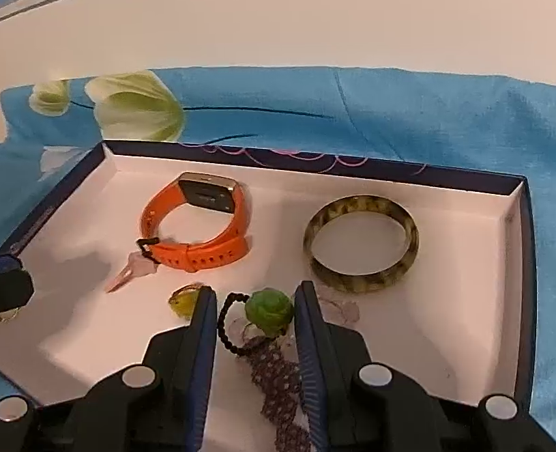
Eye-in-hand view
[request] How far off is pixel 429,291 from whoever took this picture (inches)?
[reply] ~7.7 in
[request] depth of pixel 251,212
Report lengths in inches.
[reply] ~9.9 in
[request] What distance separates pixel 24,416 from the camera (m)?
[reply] ~0.062 m
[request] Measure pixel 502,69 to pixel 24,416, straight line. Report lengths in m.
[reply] ~0.298 m
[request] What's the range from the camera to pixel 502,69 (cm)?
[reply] ~23.7 cm
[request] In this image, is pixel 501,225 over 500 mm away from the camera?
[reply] no
